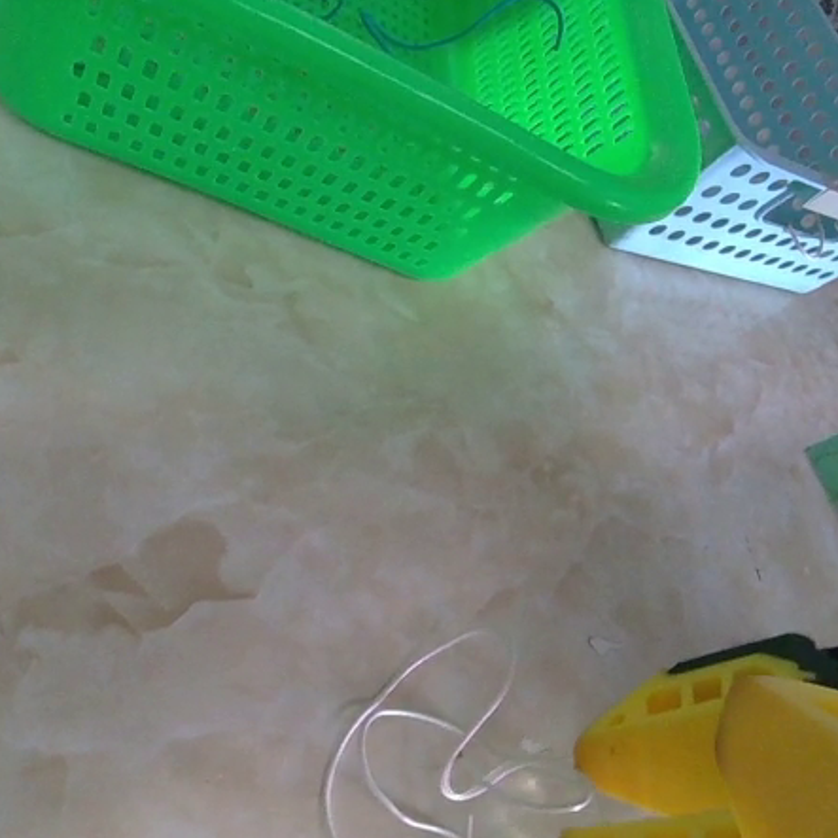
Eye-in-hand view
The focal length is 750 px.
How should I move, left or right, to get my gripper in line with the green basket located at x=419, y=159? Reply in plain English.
In this image, the green basket located at x=419, y=159 sits on the gripper's right.
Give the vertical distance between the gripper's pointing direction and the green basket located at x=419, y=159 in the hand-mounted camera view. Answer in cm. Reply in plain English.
In the tool frame, the up-or-down offset from the tool line to the green basket located at x=419, y=159 is 4.9 centimeters up.
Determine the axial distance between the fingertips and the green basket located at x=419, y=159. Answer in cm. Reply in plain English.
In the gripper's forward direction, the gap from the tips to the green basket located at x=419, y=159 measures 16.9 centimeters.
